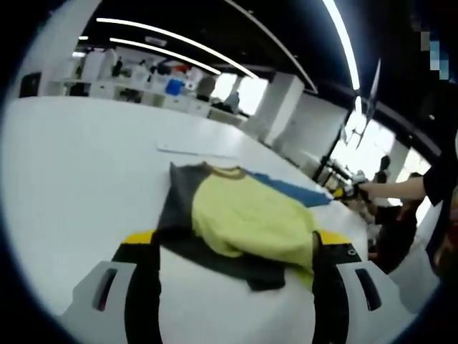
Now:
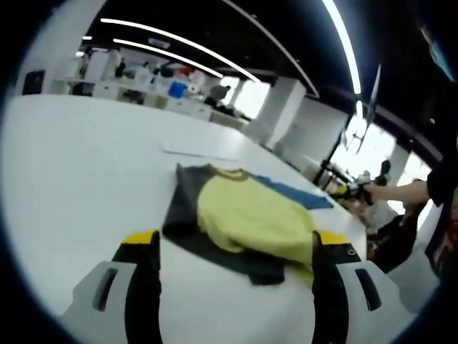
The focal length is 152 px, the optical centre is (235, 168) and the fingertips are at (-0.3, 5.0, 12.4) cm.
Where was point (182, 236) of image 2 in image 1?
[176, 241]
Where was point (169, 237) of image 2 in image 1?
[163, 243]
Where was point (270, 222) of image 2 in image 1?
[269, 222]
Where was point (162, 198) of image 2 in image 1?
[156, 199]
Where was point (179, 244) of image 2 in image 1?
[174, 249]
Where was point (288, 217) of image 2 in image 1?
[287, 216]
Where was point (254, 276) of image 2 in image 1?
[253, 282]
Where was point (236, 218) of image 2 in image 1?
[233, 219]
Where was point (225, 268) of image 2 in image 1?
[222, 274]
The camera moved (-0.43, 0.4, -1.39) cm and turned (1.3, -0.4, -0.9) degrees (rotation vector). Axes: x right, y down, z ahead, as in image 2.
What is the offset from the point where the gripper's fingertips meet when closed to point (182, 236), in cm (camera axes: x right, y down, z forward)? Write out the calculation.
Match in image 1: (176, 241)
Lens distortion: too large to triangulate
Depth ≈ 17.6 cm
Right of the camera ≈ -6.9 cm
Down from the camera ≈ 9.0 cm
From the fingertips = (right, down, depth) - fingertips = (-6.9, 9.0, 17.6) - (-0.3, 5.0, 12.4) = (-6.6, 4.0, 5.2) cm
Would closing now pinch that exact spot? no
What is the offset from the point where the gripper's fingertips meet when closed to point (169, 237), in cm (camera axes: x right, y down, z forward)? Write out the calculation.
Match in image 1: (163, 243)
Lens distortion: too large to triangulate
Depth ≈ 16.5 cm
Right of the camera ≈ -8.3 cm
Down from the camera ≈ 8.7 cm
From the fingertips = (right, down, depth) - fingertips = (-8.3, 8.7, 16.5) - (-0.3, 5.0, 12.4) = (-8.0, 3.7, 4.1) cm
Would closing now pinch that exact spot? no
